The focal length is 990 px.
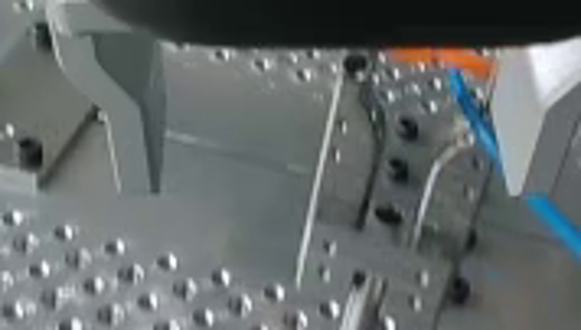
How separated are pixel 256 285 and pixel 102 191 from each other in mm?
74

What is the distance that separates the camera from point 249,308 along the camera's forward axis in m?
0.34

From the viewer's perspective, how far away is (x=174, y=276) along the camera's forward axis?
1.153 feet

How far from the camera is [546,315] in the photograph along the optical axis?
0.36 meters

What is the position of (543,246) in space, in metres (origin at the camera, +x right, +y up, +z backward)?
(0.099, -0.032, -0.392)

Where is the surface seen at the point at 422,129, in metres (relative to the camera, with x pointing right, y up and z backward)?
(0.059, 0.016, -0.443)

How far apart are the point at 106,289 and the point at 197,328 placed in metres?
0.04

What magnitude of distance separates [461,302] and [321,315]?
5.2cm

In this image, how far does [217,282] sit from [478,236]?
106 millimetres

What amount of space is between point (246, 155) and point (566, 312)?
0.455ft

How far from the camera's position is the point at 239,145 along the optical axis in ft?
1.36

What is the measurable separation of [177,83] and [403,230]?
0.13 metres

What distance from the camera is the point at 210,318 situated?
34.1 centimetres

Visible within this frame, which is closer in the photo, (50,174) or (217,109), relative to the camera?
(50,174)

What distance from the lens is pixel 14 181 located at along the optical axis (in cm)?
37.8

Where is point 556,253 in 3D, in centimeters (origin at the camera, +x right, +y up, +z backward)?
(10.3, -3.4, -39.1)

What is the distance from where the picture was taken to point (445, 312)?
357 millimetres

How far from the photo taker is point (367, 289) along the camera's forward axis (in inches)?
8.31

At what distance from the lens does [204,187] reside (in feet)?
1.28
